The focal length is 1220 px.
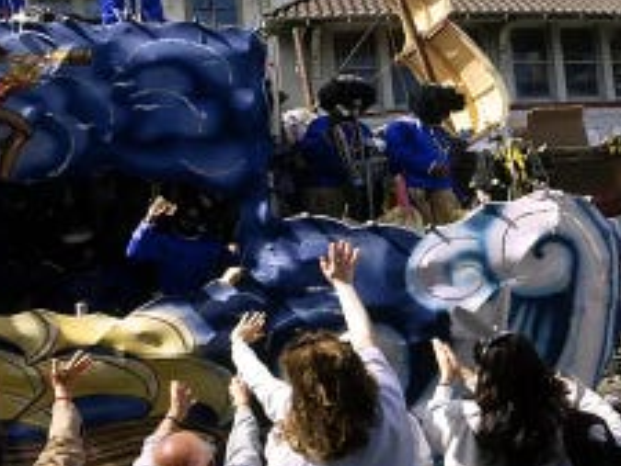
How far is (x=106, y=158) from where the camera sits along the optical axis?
6261 mm

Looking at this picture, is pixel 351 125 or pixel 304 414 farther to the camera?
pixel 351 125

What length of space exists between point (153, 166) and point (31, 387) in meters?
1.30

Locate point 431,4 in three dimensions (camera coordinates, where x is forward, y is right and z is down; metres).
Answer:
(8.35, 0.83, -1.57)

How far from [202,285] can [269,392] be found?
2.90 metres

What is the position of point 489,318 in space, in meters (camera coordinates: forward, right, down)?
(6.30, 0.92, 0.44)

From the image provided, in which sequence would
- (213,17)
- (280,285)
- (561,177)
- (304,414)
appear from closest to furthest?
(304,414) → (280,285) → (561,177) → (213,17)

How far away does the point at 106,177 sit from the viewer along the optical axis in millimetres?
6953

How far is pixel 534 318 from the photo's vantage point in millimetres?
6385

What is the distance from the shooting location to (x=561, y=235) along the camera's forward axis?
21.1 ft

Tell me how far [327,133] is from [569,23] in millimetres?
17656

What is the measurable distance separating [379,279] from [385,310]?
0.16 m

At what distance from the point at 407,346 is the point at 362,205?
129cm

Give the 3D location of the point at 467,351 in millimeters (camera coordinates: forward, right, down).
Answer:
(6406, 819, 617)

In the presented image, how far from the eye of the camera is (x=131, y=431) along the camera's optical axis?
5.92 metres

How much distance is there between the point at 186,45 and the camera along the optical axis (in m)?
6.37

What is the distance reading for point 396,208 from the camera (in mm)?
7082

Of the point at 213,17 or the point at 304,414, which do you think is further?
the point at 213,17

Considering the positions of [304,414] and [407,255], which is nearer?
[304,414]

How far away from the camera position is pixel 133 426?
5.91 meters

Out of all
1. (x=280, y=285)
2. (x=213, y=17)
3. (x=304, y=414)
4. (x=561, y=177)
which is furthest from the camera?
(x=213, y=17)

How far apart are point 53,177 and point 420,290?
1970 millimetres

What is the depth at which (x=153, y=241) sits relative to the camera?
6.09 metres
